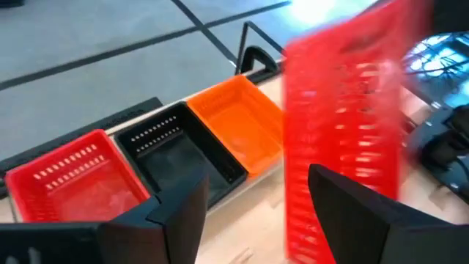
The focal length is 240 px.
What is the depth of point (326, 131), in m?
0.12
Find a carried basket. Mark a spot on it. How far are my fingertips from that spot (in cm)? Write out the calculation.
Where the fingertips would meet: pixel (258, 175), depth ≈ 11.0 cm
Carried basket: pixel (344, 125), depth ≈ 11.6 cm
Forward = object depth - fingertip depth = 11.6 - 11.0 = 0.6 cm
Right of the fingertips ≈ 4.3 cm
Down from the fingertips ≈ -2.4 cm
Distance = √(forward² + right² + down²) = √(0.6² + 4.3² + (-2.4)²) = 5.0 cm
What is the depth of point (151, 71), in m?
1.73
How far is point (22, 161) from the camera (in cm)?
67.4
